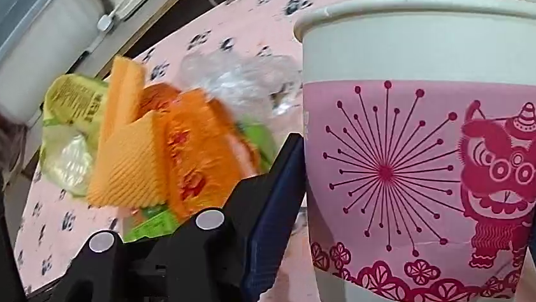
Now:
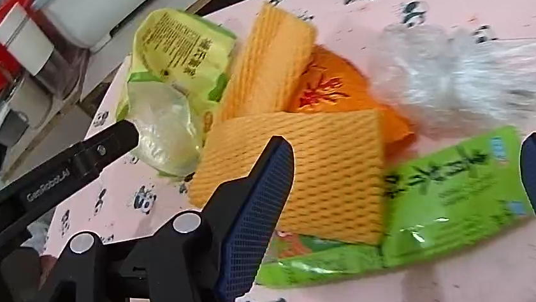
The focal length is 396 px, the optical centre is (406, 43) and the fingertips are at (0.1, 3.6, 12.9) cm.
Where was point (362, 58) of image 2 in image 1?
[186, 86]
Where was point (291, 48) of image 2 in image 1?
[132, 84]
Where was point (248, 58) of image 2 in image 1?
[110, 97]
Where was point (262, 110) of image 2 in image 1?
[119, 131]
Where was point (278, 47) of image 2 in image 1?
[126, 85]
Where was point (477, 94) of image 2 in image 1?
[235, 100]
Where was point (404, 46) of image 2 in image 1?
[196, 72]
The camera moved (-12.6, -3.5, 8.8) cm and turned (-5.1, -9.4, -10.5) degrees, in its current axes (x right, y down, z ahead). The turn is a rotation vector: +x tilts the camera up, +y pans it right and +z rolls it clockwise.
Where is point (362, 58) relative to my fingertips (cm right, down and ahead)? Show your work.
In image 1: (186, 86)
Lens distortion: too large to triangulate
Depth ≈ 31.2 cm
Right of the camera = (x - centre x) × depth / focal length = (362 - 406) × 31.2 / 396 = -3.5 cm
Down from the camera = (y - centre y) × depth / focal length = (58 - 43) × 31.2 / 396 = 1.2 cm
From the fingertips = (right, down, depth) - fingertips = (-3.5, 1.2, 31.2) - (0.1, 3.6, 12.9) = (-3.6, -2.4, 18.3) cm
Would closing now pinch that exact spot? no
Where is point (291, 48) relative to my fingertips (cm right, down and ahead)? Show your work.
In image 1: (132, 84)
Lens distortion: too large to triangulate
Depth ≈ 24.9 cm
Right of the camera ≈ -7.5 cm
Down from the camera ≈ 0.3 cm
From the fingertips = (right, down, depth) - fingertips = (-7.5, 0.3, 24.9) - (0.1, 3.6, 12.9) = (-7.6, -3.3, 12.0) cm
Would closing now pinch that exact spot? no
